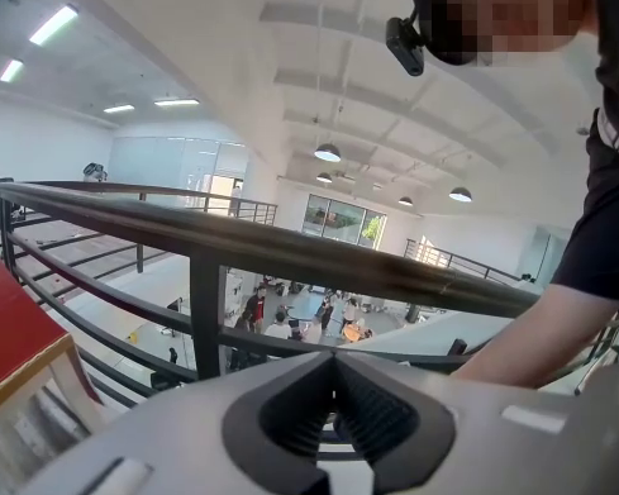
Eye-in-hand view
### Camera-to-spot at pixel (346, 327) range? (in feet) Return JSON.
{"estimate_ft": 16.2}

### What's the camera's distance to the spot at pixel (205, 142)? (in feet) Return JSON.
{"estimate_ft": 14.7}

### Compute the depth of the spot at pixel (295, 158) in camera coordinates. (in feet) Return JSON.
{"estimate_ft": 23.1}

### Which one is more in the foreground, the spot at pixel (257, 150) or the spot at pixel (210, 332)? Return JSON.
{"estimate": "spot at pixel (210, 332)"}

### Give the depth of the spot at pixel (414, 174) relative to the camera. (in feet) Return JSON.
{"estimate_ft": 18.6}

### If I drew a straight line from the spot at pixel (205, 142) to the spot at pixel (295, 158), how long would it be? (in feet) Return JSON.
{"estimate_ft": 11.2}

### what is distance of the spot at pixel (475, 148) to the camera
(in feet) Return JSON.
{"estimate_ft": 10.1}

